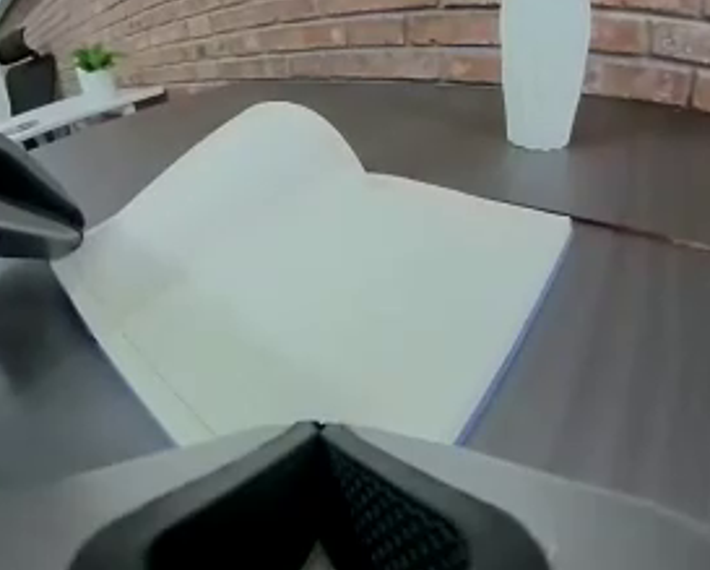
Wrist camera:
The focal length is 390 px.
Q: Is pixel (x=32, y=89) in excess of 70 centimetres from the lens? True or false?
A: True
